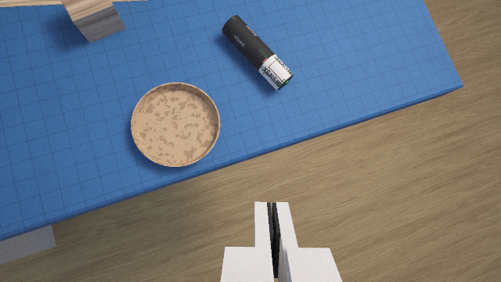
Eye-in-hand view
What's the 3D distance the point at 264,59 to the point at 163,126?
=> 3.6 inches
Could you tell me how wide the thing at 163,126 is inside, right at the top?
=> 2.4 inches
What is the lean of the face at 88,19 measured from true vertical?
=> 1°
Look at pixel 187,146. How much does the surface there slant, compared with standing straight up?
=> 90°
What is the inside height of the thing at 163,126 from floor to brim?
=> 0.3 inches
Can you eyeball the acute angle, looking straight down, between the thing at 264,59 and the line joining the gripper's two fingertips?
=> 46°
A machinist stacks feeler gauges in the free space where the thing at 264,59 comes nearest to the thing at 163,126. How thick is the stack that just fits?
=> 1.7 inches
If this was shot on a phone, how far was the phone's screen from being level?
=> 13°
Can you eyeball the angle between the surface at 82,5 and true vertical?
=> 90°
